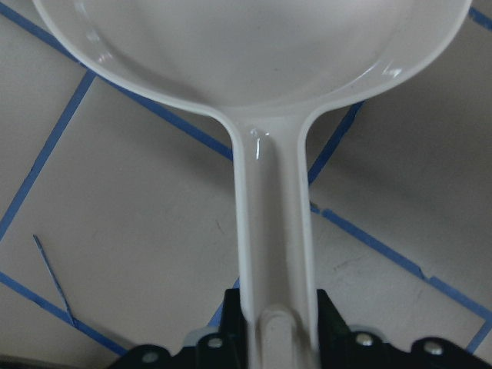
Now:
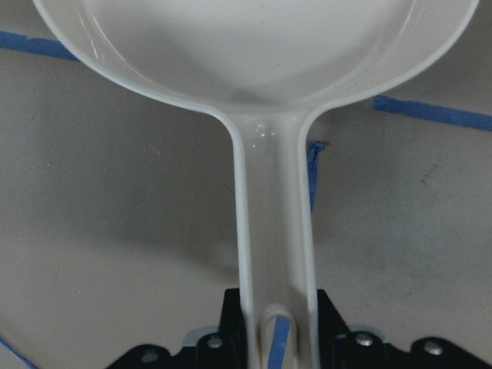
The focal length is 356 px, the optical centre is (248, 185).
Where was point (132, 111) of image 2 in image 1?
[182, 158]
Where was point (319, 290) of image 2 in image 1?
on the gripper
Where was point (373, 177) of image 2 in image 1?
hidden
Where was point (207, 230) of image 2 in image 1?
[195, 244]
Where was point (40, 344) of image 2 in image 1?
[67, 269]
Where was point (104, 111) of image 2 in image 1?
[166, 151]
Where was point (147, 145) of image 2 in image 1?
[182, 181]
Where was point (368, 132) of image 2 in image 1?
[313, 228]
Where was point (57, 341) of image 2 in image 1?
[77, 272]
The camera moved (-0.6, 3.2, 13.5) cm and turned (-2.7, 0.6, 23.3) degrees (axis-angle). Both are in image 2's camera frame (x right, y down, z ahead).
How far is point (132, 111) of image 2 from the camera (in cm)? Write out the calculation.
Same point in image 1: (182, 158)
Lens distortion: small
Corrected for the turn = (182, 158) rotated by (2.7, -0.6, -23.3) degrees = (169, 171)
Shift in y = 171 − 111 = 60 px
Pixels from centre = 171 − 185 = -14 px
Depth = (focal length × move down − pixels from centre × move ahead) / shift = (356 × 3.2 − (-14) × 13.5) / 60 = (1139.2 − (-189)) / 60 = 1328.2 / 60 = 22.1 cm
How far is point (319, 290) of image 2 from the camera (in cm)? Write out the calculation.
Same point in image 1: it moves with the camera, so can't triangulate
Depth ≈ 15.7 cm
